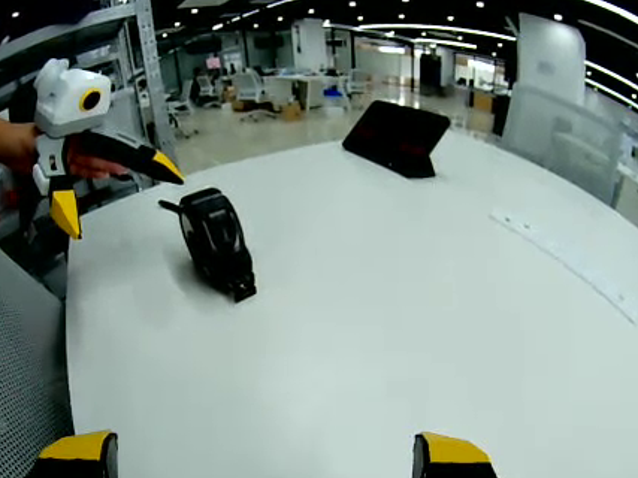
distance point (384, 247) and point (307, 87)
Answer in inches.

approximately 191in

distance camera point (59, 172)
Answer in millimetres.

approximately 222mm

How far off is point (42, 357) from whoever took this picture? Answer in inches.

approximately 8in

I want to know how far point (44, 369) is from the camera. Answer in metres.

approximately 0.19m

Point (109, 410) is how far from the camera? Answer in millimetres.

approximately 172mm

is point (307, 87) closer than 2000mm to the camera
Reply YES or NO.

NO

